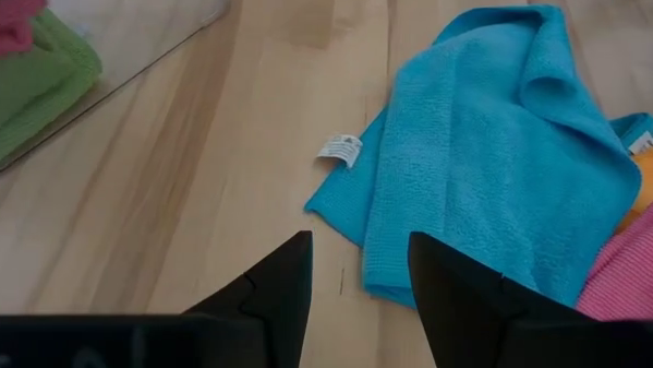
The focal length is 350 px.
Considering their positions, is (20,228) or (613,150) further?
(613,150)

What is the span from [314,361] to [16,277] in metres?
0.142

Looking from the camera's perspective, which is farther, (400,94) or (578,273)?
(400,94)

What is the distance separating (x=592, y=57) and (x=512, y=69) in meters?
0.130

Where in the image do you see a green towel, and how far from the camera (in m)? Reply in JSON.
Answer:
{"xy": [33, 83], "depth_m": 0.178}

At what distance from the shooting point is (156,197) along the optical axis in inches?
7.45

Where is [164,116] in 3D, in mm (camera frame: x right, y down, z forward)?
(-96, -40, 211)

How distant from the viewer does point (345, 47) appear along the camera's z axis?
0.854ft

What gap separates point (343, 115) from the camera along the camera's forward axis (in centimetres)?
23.2

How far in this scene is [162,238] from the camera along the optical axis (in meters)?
0.181

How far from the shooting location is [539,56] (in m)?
0.241

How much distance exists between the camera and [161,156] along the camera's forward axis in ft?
0.655

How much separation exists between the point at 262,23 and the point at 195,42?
50 mm

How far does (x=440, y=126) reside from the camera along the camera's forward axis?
0.213 meters

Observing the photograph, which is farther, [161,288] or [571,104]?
[571,104]

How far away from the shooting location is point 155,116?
0.210 metres

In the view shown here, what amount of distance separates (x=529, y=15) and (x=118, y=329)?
0.335 meters

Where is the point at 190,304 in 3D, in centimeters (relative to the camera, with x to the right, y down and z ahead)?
(-6.5, 5.8, 16.9)
